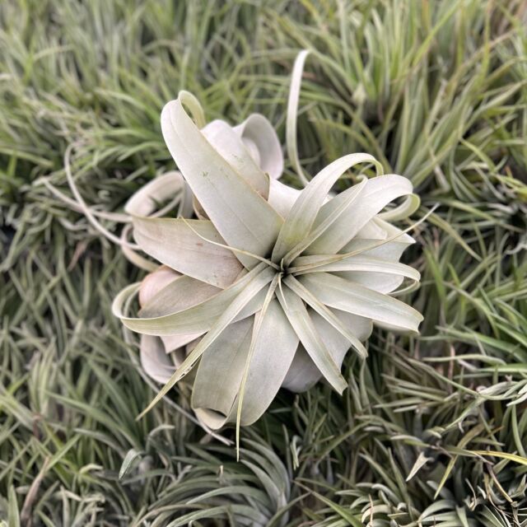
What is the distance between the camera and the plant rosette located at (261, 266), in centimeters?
Roughly 47.5 cm
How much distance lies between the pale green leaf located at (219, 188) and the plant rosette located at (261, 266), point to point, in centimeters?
Roughly 5.4 cm
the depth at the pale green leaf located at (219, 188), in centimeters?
Roughly 46.1 cm
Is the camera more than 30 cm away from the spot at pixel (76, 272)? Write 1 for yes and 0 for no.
1
